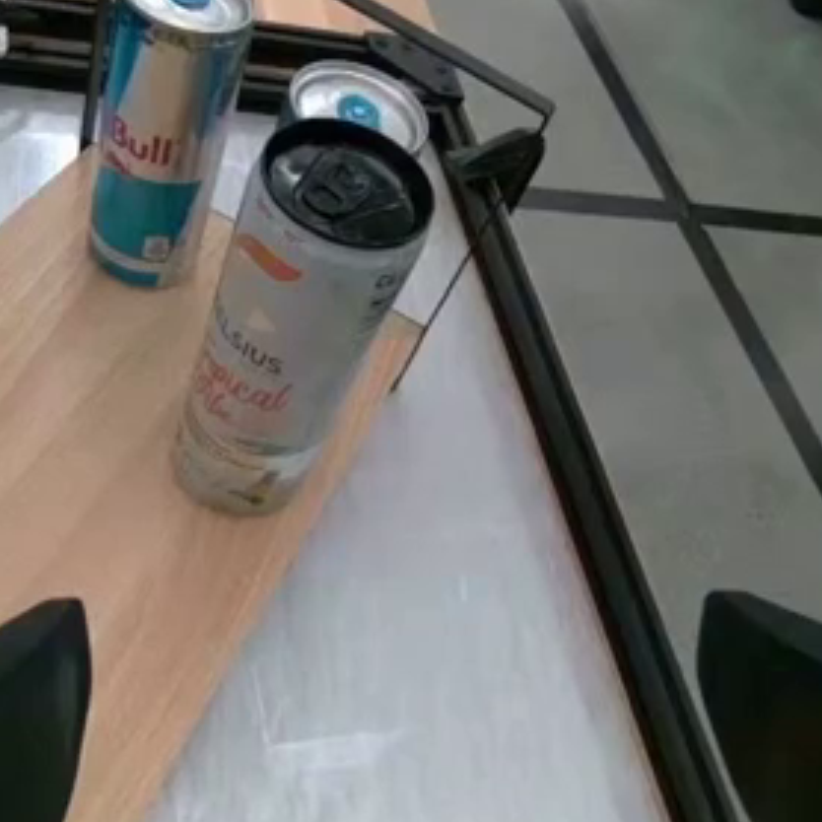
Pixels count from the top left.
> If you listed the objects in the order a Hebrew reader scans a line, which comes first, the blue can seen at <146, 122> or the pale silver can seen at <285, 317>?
The pale silver can.
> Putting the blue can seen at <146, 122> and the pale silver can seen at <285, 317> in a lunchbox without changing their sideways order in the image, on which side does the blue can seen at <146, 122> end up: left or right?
Left.
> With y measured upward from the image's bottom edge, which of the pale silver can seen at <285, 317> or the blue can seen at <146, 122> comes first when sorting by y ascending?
The pale silver can.
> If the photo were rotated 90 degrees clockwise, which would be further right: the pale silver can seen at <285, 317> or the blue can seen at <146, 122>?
The blue can.
